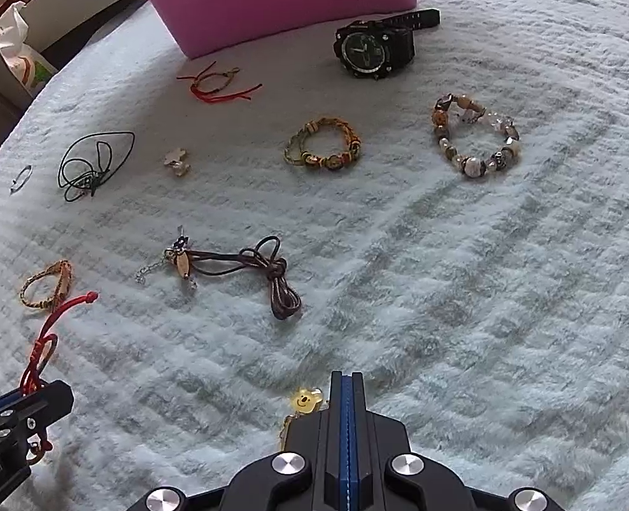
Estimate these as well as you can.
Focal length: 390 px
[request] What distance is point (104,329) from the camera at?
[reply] approx. 22.1 centimeters
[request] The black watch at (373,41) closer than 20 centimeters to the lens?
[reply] no
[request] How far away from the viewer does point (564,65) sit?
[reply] approx. 26.5 centimeters
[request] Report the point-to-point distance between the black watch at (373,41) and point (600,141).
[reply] approx. 19.0 centimeters
